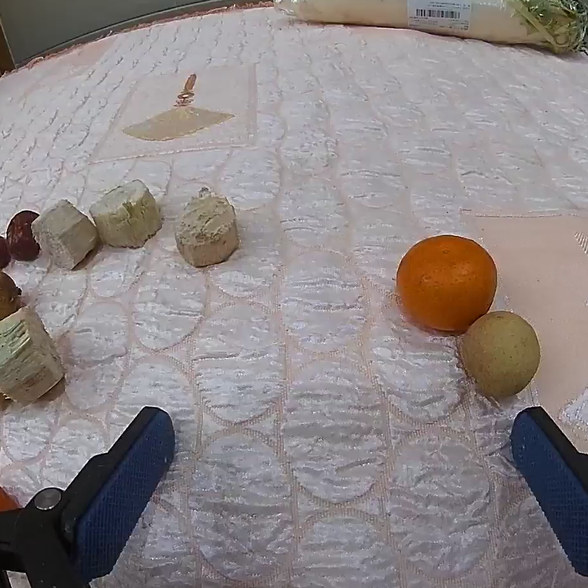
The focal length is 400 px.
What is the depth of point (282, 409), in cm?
11.4
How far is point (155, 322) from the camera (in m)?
0.132
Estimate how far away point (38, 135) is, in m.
0.231
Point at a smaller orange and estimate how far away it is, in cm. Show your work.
Pixel: (447, 274)
Endpoints: (397, 273), (494, 292)
Span in pixels = sqrt((494 - 397)^2 + (292 - 273)^2) = 99 px
Actual span ≈ 3.1 cm
Depth = focal length * actual span / span in pixels = 400 * 3.1 / 99 = 12.5 cm
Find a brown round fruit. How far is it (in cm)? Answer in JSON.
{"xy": [24, 247], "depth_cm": 14.5}
